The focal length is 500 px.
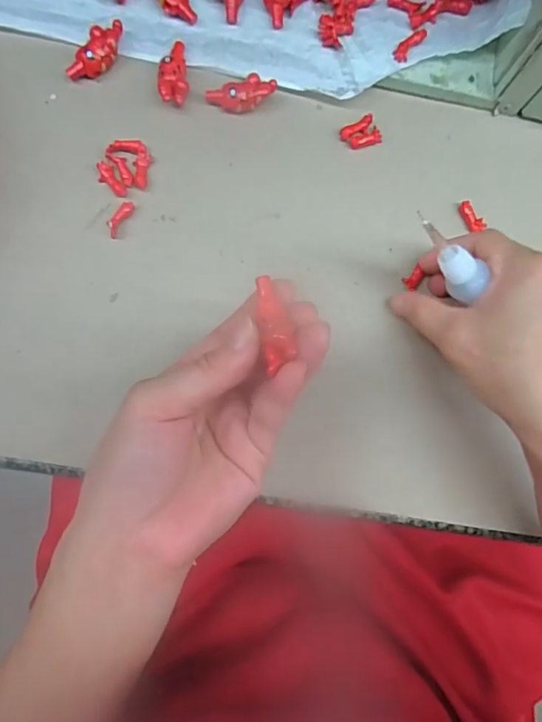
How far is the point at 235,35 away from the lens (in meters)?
0.31

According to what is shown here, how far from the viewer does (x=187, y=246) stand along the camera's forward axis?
296mm

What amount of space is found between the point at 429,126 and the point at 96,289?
9.33 inches

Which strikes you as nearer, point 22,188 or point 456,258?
point 456,258

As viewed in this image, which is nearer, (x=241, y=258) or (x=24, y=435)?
(x=24, y=435)

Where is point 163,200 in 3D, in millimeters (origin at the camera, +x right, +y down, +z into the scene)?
(-65, -96, 300)

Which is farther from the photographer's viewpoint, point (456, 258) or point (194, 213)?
point (194, 213)

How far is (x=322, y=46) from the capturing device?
1.026ft

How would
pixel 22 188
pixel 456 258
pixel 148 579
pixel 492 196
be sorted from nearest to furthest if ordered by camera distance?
pixel 148 579
pixel 456 258
pixel 22 188
pixel 492 196

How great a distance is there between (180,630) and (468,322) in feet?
0.88

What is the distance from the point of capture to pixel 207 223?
11.84 inches

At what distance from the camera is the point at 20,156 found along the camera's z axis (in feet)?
0.97

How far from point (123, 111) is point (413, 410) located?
0.25 meters

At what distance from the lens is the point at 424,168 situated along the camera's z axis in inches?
12.84

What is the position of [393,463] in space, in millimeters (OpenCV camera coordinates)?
(73, 61, 297)

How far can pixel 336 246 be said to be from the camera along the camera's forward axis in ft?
1.02

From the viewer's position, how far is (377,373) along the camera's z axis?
11.79 inches

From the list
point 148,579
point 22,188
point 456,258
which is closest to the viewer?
point 148,579

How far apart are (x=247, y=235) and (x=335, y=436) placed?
13.2cm

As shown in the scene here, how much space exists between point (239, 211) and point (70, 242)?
0.332 feet

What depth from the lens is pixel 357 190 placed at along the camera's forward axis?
0.32m

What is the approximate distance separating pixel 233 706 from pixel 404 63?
41.6cm

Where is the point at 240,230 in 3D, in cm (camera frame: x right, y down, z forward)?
(-1.9, -7.9, 30.3)
